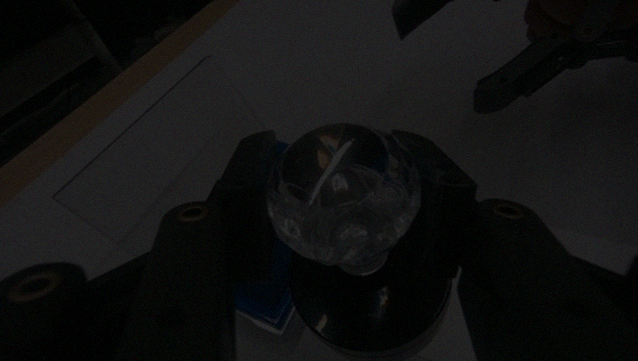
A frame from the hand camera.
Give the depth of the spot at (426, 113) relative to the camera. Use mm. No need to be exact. 305
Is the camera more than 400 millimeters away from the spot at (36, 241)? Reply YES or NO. NO.
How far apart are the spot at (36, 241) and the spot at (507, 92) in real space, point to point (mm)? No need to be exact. 356
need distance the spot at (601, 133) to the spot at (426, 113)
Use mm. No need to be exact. 131
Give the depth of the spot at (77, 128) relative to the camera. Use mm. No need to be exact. 406
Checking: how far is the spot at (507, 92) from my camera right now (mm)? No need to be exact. 152
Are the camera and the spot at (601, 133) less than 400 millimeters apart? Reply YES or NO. YES.
